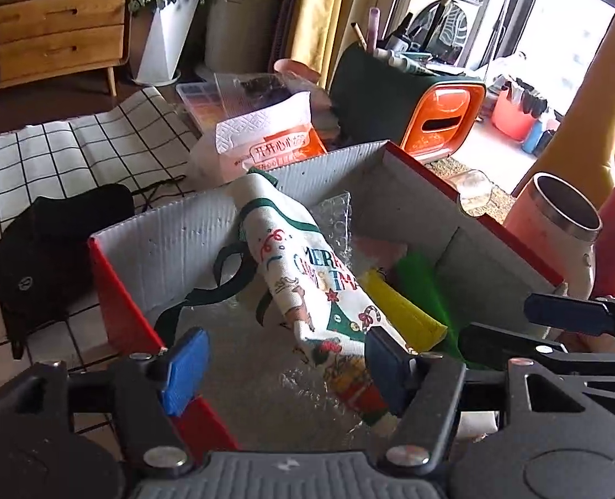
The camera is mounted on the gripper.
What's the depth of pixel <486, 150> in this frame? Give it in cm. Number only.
207.4
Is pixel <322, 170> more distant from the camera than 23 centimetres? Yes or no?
Yes.
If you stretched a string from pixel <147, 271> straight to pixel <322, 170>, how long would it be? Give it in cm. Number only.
16.1
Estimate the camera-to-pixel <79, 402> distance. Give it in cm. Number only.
8.4
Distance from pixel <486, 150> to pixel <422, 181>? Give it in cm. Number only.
199.0
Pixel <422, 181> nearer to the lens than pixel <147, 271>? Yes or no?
No.
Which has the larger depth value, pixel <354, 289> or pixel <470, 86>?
pixel <470, 86>
